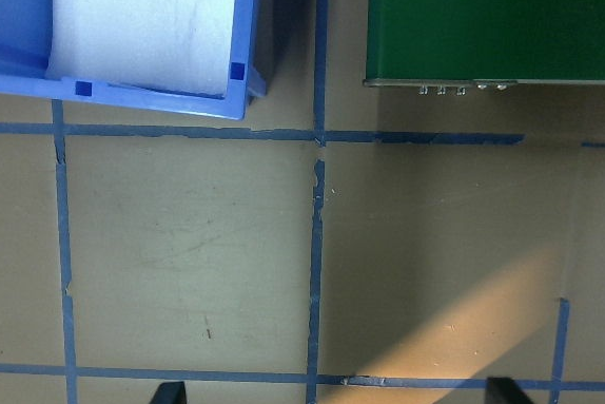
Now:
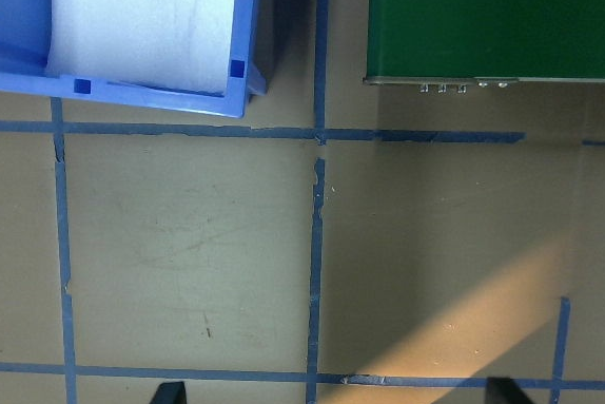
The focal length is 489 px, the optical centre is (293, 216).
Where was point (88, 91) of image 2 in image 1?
[88, 93]
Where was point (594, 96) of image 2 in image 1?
[593, 98]
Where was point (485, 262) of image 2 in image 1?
[484, 263]
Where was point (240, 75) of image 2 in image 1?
[240, 77]
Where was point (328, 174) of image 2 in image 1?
[328, 176]
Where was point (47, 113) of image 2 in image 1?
[48, 115]
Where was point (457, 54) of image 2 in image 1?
[457, 56]
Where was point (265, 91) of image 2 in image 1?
[264, 93]
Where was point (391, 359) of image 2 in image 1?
[391, 360]
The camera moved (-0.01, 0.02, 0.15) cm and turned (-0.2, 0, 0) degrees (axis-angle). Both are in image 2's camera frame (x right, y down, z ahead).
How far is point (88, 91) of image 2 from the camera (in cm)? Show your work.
Match in image 1: (88, 93)
Lens distortion: small
With the camera's turn undone = (88, 93) rotated by (0.2, 0, 0) degrees = (88, 91)
Disparity in x = 88 - 88 = 0 px, too small to triangulate
Depth: about 30.0 cm
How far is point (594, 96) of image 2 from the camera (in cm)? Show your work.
Match in image 1: (593, 98)
Lens distortion: small
With the camera's turn undone = (593, 98) rotated by (0.2, 0, 0) degrees = (593, 96)
Disparity in x = 593 - 594 = -1 px, too small to triangulate
Depth: about 43.6 cm
